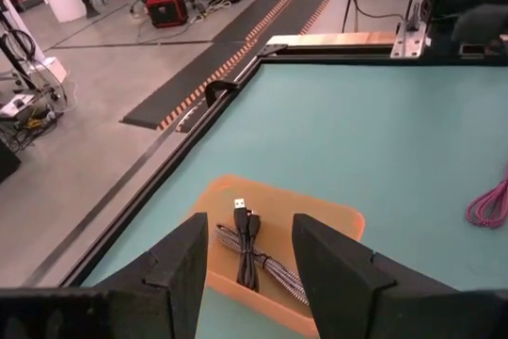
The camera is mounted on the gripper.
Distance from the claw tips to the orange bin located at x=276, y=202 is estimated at 0.306 m.
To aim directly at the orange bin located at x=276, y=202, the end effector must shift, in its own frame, down.
